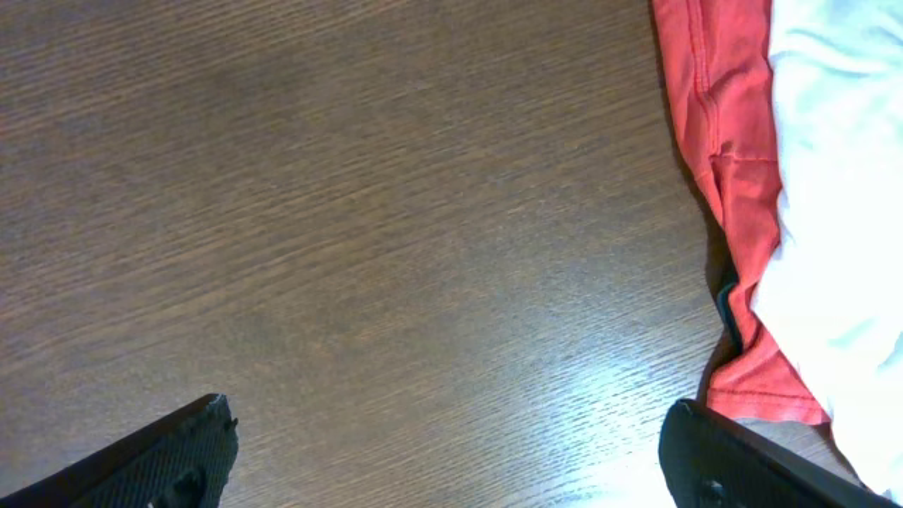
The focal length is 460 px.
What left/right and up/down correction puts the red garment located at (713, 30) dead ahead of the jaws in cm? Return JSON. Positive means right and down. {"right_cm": 13.0, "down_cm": -7.8}
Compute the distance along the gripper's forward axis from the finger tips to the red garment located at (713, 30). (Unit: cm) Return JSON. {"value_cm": 17.8}
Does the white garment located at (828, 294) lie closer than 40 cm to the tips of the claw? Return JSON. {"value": true}
